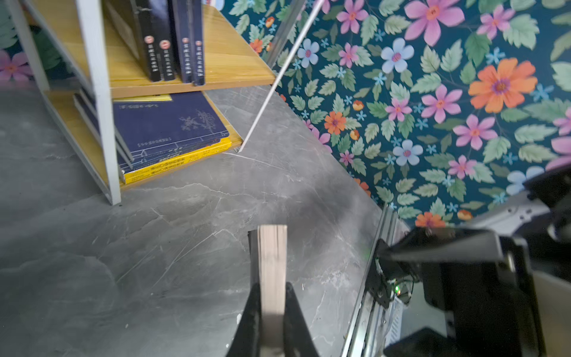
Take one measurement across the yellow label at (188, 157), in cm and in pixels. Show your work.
Actual span ≈ 20.1 cm
Edges: (125, 180), (231, 142)
Span in pixels = √((231 - 125)² + (180 - 142)²) = 113 px
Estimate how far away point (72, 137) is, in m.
0.305
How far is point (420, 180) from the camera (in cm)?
71.3
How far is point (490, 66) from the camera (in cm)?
52.5
